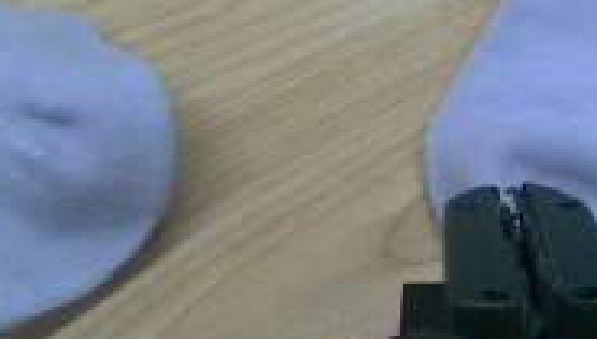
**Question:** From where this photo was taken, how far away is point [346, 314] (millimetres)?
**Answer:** 111

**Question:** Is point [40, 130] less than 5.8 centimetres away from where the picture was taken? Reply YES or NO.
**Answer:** NO

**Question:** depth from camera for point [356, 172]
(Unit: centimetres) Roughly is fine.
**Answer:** 13

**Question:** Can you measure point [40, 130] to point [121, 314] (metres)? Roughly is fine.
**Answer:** 0.03

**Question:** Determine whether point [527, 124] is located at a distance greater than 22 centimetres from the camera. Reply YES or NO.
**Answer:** NO

